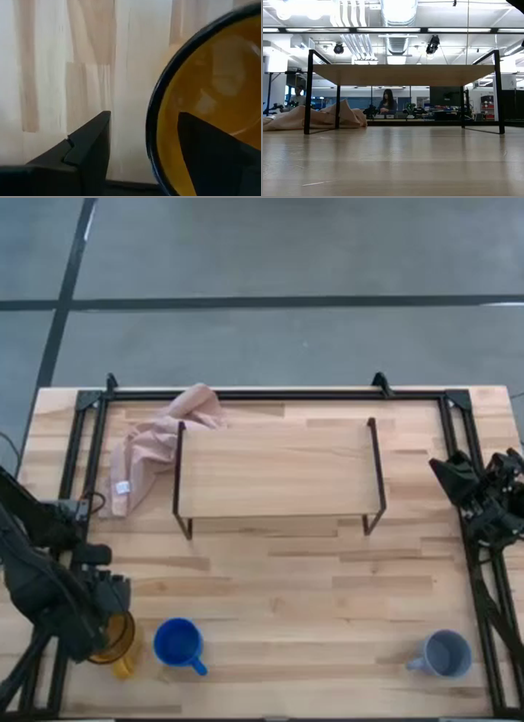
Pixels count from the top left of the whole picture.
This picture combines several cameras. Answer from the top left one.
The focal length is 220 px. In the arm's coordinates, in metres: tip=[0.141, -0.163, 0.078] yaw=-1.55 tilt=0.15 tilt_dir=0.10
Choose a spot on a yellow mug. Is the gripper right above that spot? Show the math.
Yellow mug: pixel (246, 87)
Going straight down, the gripper lands at: (138, 84)
Error right in the picture: about 0.088 m
Error up in the picture: about 0.000 m
Picture right, in the arm's axes = (cos(yaw), sin(yaw)) = (cos(-1.55), sin(-1.55)) = (0.021, -1.000)
Picture up, in the arm's axes = (-sin(yaw), cos(yaw)) = (1.000, 0.021)
Move = error right * picture right + error up * picture up = 0.088 * (0.021, -1.000) + 0.000 * (1.000, 0.021) = (0.002, -0.088) m
Target = tip + move = (0.141, -0.163) + (0.002, -0.088) = (0.143, -0.251) m
Distance to move = sqrt(0.002^2 + (-0.088)^2) = 0.088 m
Lined up (within 0.02 m)? 0.088 >= 0.02, so no
